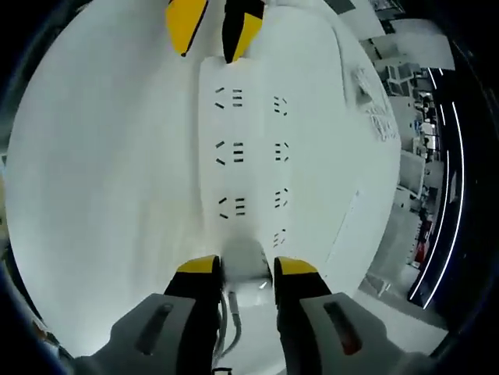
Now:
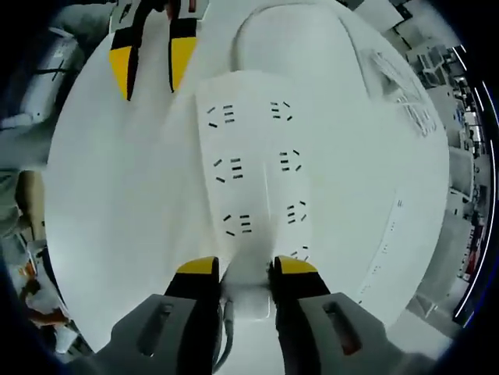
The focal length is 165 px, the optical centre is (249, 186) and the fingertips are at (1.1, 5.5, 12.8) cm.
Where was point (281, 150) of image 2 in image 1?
[276, 141]
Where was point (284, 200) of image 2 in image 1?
[274, 186]
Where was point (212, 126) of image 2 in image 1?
[218, 106]
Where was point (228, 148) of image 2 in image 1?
[232, 132]
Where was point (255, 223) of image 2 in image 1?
[249, 207]
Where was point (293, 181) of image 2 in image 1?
[281, 170]
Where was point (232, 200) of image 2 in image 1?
[230, 183]
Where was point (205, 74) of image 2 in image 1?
[209, 52]
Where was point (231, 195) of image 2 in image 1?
[229, 178]
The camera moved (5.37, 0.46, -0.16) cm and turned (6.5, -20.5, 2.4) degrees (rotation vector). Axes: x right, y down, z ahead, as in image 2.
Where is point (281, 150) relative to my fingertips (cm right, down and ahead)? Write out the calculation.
Same point in image 1: (276, 141)
Lens distortion: small
With the camera's turn undone = (276, 141) rotated by (-6.5, 20.5, -2.4) degrees = (340, 154)
Shift in x = 340 - 281 = 59 px
Pixels from centre = 340 - 249 = 91 px
Depth = (focal length * move right - pixels from centre * move ahead) / shift = (165 * 5.37 - 91 * (-0.16)) / 59 = (886.05 - (-14.56)) / 59 = 900.61 / 59 = 15.3 cm
Right of the camera: about 3.1 cm
Down from the camera: about -3.5 cm
Offset = (right, down, depth) - fingertips = (3.1, -3.5, 15.3) - (1.1, 5.5, 12.8) = (2.0, -9.0, 2.5) cm
If I closed now, would that point be between the fingertips? no
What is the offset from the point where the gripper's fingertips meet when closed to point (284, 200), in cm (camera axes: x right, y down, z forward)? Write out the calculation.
Same point in image 1: (274, 186)
Lens distortion: small
With the camera's turn undone = (274, 186) rotated by (-6.5, 20.5, -2.4) degrees = (342, 204)
Shift in x = 342 - 284 = 58 px
Pixels from centre = 342 - 249 = 93 px
Depth = (focal length * move right - pixels from centre * move ahead) / shift = (165 * 5.37 - 93 * (-0.16)) / 58 = (886.05 - (-14.88)) / 58 = 900.93 / 58 = 15.5 cm
Right of the camera = (x - centre x) * depth / focal length = (284 - 249) * 15.5 / 165 = 3.3 cm
Down from the camera = (y - centre y) * depth / focal length = (200 - 186) * 15.5 / 165 = 1.3 cm
Offset = (right, down, depth) - fingertips = (3.3, 1.3, 15.5) - (1.1, 5.5, 12.8) = (2.2, -4.2, 2.7) cm
If I closed now, would that point be between the fingertips? no
